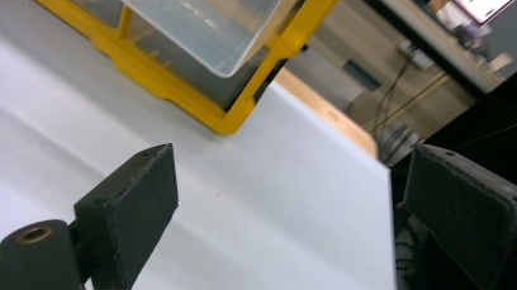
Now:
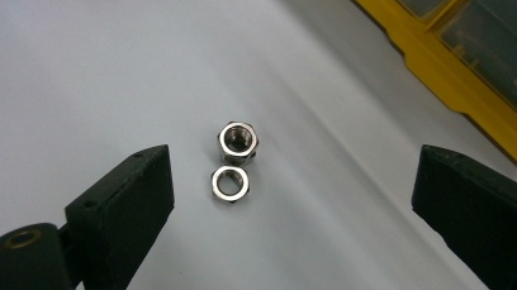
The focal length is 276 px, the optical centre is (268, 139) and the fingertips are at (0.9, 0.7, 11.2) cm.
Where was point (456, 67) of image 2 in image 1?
[154, 67]
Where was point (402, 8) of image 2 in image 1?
[98, 21]
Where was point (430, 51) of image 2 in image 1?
[129, 55]
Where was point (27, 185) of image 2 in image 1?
out of view
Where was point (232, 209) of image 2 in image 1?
out of view
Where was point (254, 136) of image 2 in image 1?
out of view
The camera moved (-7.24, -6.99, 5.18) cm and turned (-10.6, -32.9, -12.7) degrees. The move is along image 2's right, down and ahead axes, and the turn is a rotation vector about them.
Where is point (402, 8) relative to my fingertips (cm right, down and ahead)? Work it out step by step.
Match in image 1: (98, 21)
Lens distortion: small
Without the rotation = (98, 21) rotated by (10.6, 32.9, 12.7) degrees = (299, -41)
Parallax in x = 299 - 402 = -103 px
Pixels from centre = 299 - 268 = 31 px
Depth = (focal length · move right - pixels from centre · move ahead) / parallax = (276 · (-7.24) - 31 · 5.18) / (-103) = (-1998.24 - 160.58) / (-103) = -2158.82 / (-103) = 21.0 cm
Right of the camera ≈ 10.3 cm
Down from the camera ≈ -10.1 cm
Offset = (right, down, depth) - fingertips = (10.3, -10.1, 21.0) - (0.9, 0.7, 11.2) = (9.4, -10.8, 9.8) cm
Would the fingertips close on that exact spot? no
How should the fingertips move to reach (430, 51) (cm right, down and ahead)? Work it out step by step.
Match in image 1: (129, 55)
Lens distortion: small
Without the rotation = (129, 55) rotated by (10.6, 32.9, 12.7) degrees = (320, -6)
Parallax in x = 320 - 430 = -110 px
Pixels from centre = 320 - 268 = 52 px
Depth = (focal length · move right - pixels from centre · move ahead) / parallax = (276 · (-7.24) - 52 · 5.18) / (-110) = (-1998.24 - 269.36) / (-110) = -2267.6 / (-110) = 20.6 cm
Right of the camera = (x - centre x) · depth / focal length = (430 - 268) · 20.6 / 276 = 12.1 cm
Down from the camera = (y - centre y) · depth / focal length = (51 - 139) · 20.6 / 276 = -6.6 cm
Offset = (right, down, depth) - fingertips = (12.1, -6.6, 20.6) - (0.9, 0.7, 11.2) = (11.2, -7.3, 9.4) cm
Would the fingertips close on that exact spot? no
